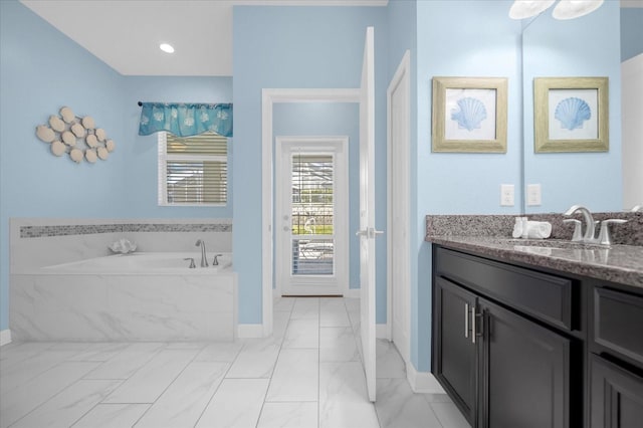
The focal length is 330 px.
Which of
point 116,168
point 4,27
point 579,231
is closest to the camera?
point 579,231

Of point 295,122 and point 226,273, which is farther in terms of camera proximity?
point 295,122

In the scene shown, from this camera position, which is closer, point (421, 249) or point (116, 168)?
point (421, 249)

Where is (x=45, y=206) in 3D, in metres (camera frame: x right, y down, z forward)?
(-2.57, -0.07, 3.04)

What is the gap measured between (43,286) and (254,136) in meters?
2.11

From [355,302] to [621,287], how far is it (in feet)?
10.6

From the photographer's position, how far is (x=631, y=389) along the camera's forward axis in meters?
0.67

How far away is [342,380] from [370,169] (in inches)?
50.8

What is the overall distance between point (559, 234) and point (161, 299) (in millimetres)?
2744

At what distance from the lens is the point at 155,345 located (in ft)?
8.46

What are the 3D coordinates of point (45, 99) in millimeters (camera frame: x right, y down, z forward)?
(-2590, -1071, 3068)

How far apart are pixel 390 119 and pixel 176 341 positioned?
2499mm

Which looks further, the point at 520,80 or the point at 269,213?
the point at 269,213

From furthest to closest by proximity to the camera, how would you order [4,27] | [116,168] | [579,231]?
[116,168]
[4,27]
[579,231]

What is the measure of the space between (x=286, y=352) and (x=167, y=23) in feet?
10.2

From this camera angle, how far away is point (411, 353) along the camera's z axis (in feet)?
6.52

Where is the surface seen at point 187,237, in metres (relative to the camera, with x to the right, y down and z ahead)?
(-1.68, 0.29, 4.08)

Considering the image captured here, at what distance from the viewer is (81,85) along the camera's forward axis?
3.50 meters

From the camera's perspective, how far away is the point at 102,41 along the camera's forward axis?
336cm

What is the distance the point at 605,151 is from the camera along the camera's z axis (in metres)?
1.38

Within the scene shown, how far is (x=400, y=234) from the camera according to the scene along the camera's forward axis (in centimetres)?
242

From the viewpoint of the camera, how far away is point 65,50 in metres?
3.29

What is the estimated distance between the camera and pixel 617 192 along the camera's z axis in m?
1.30
